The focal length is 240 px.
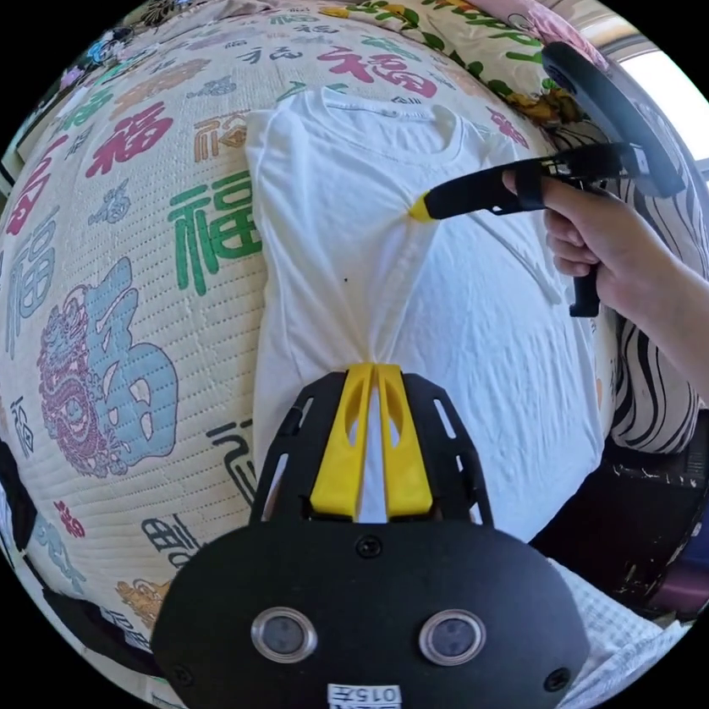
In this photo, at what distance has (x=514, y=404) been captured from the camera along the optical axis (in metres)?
0.215

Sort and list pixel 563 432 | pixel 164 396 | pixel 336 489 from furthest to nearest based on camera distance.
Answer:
pixel 563 432 → pixel 164 396 → pixel 336 489

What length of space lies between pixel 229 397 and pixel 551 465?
391mm

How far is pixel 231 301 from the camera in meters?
0.152

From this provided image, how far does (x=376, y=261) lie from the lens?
0.178 meters

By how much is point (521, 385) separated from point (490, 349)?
65 millimetres

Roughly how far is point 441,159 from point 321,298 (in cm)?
22.7

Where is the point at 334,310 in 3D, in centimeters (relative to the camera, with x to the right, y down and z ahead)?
(-1.5, -3.2, 17.2)

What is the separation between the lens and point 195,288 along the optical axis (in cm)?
14.5

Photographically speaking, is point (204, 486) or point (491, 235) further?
point (491, 235)

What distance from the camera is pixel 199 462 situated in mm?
140

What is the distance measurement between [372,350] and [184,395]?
0.142m

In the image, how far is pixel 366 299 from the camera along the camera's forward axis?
7.08 inches

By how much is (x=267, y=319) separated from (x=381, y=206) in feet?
0.442

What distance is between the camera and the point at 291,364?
0.529 ft

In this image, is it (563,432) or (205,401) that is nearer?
(205,401)

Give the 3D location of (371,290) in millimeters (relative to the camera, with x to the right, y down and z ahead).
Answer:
(13, -49, 179)

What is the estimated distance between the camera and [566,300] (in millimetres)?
264

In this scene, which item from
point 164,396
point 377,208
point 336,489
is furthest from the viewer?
point 377,208

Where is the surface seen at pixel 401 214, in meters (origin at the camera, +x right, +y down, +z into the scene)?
(0.039, -0.125, 0.187)

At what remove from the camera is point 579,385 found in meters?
0.263

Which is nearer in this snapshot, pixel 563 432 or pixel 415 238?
pixel 415 238

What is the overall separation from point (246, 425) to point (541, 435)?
322mm
